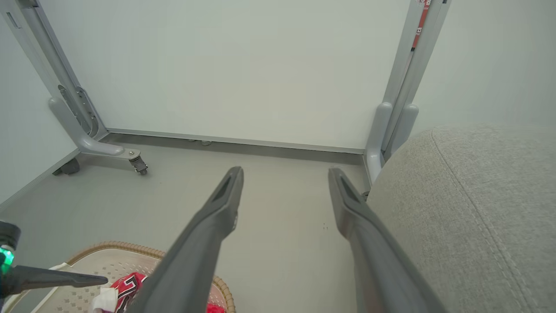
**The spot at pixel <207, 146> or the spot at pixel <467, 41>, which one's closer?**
Of the spot at pixel <467, 41> and the spot at pixel <207, 146>, the lower depth value goes to the spot at pixel <467, 41>.

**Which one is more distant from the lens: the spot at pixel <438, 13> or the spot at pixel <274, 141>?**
For the spot at pixel <438, 13> versus the spot at pixel <274, 141>, the deeper object is the spot at pixel <274, 141>.

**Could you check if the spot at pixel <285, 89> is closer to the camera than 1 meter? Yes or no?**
yes

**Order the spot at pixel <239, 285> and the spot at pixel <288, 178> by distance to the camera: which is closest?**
Of the spot at pixel <239, 285> and the spot at pixel <288, 178>, the one in front from the camera's view is the spot at pixel <239, 285>.

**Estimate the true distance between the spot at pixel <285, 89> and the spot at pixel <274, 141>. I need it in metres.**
The actual distance between the spot at pixel <285, 89> and the spot at pixel <274, 141> is close to 0.176 meters.

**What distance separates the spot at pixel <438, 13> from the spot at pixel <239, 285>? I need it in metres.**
The distance separating the spot at pixel <438, 13> and the spot at pixel <239, 285> is roughly 0.703 meters.

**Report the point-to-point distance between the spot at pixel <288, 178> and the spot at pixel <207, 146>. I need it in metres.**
Measured point to point, the spot at pixel <288, 178> and the spot at pixel <207, 146> are 0.349 meters apart.

